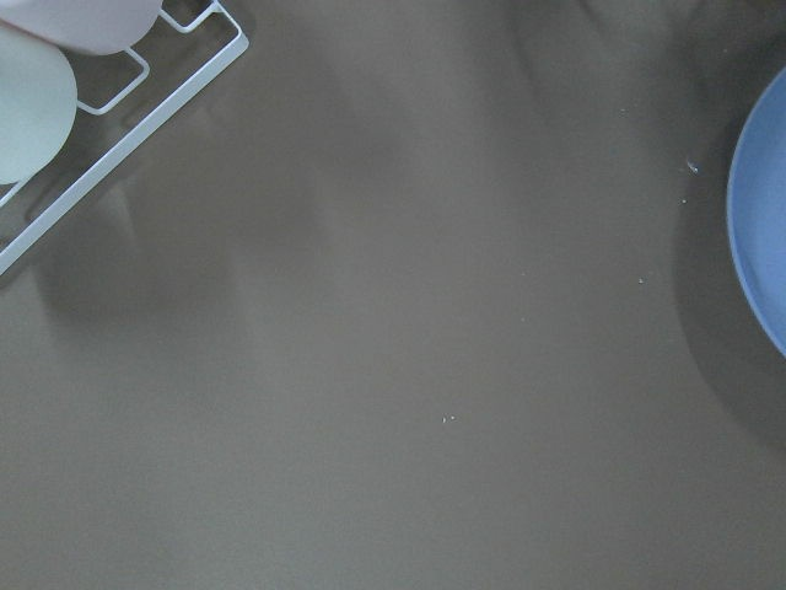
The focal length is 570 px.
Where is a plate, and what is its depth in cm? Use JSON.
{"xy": [37, 74], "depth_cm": 25.0}
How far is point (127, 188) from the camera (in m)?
0.35
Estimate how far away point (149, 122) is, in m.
0.35
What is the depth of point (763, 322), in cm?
29.3
